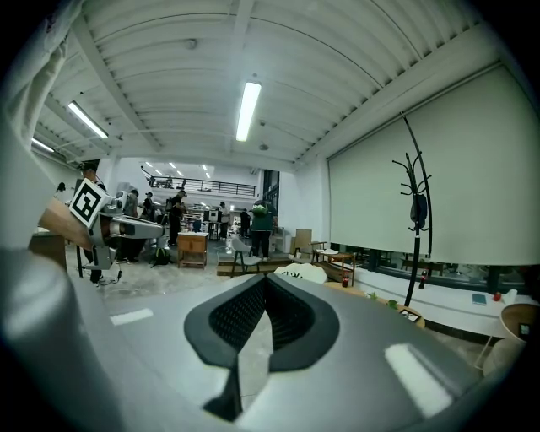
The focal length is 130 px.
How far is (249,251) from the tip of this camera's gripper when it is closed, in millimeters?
2330

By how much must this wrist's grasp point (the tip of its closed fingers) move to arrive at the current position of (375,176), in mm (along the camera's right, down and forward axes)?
(1613, -522, 1406)

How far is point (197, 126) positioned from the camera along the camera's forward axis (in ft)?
6.685

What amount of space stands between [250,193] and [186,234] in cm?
330.3

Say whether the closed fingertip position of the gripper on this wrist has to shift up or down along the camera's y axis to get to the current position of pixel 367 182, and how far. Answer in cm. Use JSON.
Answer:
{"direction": "up", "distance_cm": 45.5}

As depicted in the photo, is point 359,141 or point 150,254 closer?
point 359,141

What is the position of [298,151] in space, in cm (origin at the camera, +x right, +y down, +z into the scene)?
(77.3, -139.7, 292.0)

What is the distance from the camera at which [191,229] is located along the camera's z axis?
4.822 m

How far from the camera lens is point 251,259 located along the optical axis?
6.830ft

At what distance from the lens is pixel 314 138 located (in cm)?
240.4

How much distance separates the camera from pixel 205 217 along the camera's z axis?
15.399ft

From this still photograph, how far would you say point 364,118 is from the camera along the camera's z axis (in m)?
1.367

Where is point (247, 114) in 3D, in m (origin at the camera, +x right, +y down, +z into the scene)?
(-0.254, -1.268, 1.482)

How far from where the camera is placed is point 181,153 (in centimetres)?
266.7

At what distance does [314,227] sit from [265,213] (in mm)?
1090

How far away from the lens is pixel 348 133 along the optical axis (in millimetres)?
1762

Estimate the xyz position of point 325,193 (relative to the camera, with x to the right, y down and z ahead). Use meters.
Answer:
(1.196, -0.307, 2.460)

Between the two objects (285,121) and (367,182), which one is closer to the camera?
(367,182)

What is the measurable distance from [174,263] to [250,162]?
3.021 metres

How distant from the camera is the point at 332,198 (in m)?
2.425

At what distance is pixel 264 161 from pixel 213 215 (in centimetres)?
288.5

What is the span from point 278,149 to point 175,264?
354.8 centimetres

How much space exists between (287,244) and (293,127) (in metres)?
2.807

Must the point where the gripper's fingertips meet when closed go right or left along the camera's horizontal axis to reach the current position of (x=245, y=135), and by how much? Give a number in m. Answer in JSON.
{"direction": "left", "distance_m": 0.332}

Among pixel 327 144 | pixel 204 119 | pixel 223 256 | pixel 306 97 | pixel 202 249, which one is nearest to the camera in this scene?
pixel 306 97

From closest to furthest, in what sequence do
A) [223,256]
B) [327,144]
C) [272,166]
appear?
[327,144] → [223,256] → [272,166]
